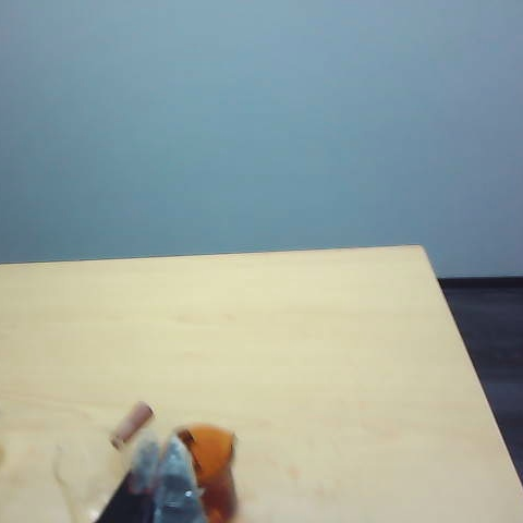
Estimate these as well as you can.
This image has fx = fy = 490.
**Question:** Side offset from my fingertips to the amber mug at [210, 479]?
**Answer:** right by 0.8 cm

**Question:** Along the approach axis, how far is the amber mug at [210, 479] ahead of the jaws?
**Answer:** 16.8 cm

